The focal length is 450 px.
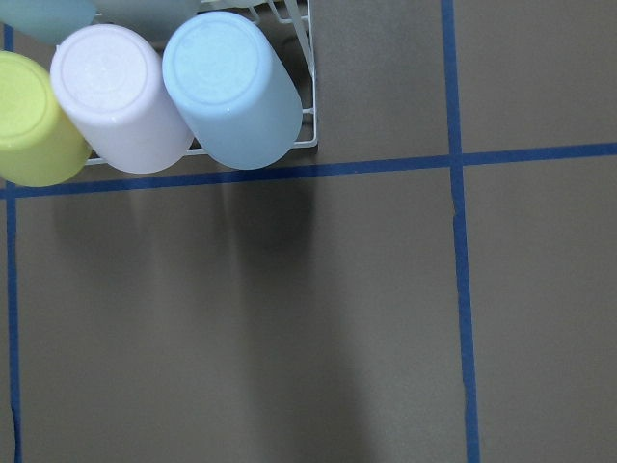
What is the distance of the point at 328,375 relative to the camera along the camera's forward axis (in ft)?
1.222

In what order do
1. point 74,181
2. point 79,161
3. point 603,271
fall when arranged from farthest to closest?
1. point 74,181
2. point 603,271
3. point 79,161

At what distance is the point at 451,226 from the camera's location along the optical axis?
1.192 ft

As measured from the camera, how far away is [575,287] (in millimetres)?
350

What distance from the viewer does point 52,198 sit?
1.337ft

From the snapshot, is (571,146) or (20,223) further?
(20,223)

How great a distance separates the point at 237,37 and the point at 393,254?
0.702ft

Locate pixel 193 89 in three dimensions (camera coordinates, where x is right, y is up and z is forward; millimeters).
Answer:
(-58, 71, 223)

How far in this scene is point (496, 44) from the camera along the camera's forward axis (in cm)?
36.3

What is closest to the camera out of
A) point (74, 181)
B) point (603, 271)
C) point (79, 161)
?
point (79, 161)

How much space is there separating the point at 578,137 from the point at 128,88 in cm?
33.1

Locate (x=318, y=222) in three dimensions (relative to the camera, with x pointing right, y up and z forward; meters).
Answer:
(0.008, 0.007, 0.377)

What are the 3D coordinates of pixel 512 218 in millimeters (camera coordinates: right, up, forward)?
(163, 9, 358)

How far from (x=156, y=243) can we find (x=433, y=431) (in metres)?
0.282

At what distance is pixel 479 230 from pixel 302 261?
14.7cm

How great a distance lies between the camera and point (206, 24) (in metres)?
0.225

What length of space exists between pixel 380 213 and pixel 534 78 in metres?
0.164

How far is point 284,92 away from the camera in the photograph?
250 millimetres

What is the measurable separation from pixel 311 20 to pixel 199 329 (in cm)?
28.3

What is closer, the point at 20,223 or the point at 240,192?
the point at 240,192

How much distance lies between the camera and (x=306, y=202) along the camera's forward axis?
0.379m

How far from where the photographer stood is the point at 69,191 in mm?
405

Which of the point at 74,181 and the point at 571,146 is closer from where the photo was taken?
the point at 571,146
